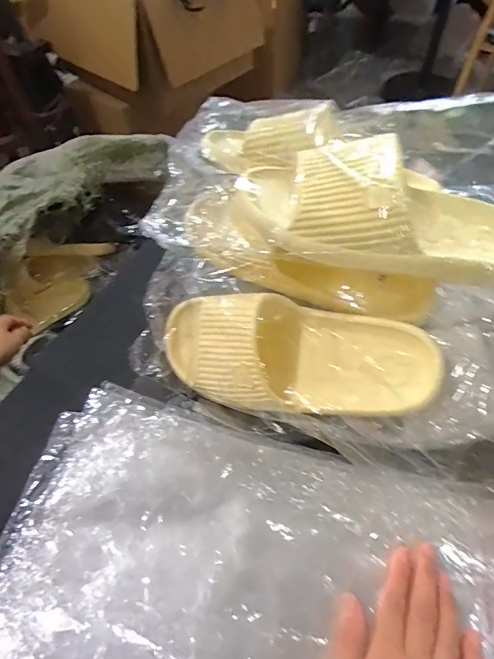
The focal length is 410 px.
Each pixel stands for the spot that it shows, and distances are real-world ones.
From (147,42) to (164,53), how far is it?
9.1 cm

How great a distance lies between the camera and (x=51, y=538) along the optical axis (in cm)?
32.0

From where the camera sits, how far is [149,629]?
0.29m

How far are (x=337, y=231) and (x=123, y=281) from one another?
70.6 cm

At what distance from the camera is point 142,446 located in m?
0.36

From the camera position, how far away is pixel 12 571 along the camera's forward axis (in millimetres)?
303

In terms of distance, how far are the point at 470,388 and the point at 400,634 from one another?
0.619 feet

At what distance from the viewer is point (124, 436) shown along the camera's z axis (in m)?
0.36

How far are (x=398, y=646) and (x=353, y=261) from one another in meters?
0.27

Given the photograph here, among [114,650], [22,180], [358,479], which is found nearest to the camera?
[114,650]

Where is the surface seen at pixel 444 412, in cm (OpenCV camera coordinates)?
(16.5, 7.0, 34.0)

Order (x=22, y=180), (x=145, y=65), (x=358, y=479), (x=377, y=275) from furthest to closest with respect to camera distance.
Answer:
(x=145, y=65) > (x=22, y=180) > (x=377, y=275) > (x=358, y=479)

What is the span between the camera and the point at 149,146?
2.786ft

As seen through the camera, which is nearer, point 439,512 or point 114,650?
point 114,650

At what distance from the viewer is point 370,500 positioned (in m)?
0.35

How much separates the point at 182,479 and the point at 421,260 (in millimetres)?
270

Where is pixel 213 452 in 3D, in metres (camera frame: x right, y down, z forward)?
(-0.030, 0.111, 0.365)

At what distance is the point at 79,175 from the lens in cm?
82.0

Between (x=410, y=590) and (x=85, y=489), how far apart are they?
0.27m

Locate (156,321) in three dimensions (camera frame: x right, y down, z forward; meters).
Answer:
(-0.091, -0.008, 0.409)

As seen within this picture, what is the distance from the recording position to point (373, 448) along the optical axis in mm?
356

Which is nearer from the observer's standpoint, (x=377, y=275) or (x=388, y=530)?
(x=388, y=530)

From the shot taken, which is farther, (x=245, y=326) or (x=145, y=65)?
(x=145, y=65)
